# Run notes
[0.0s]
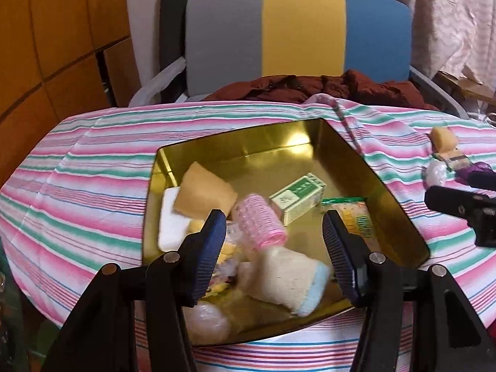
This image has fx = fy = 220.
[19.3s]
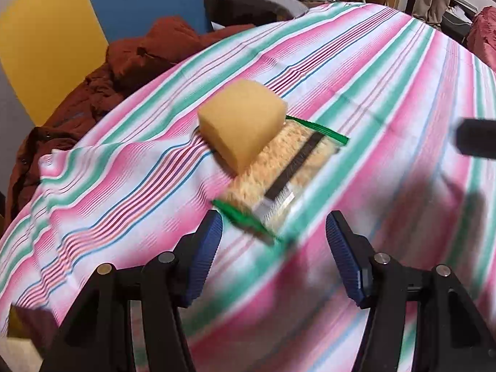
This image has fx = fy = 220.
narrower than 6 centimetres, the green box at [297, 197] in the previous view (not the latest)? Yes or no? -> yes
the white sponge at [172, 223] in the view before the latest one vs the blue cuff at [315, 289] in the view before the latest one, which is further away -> The white sponge sits farther back.
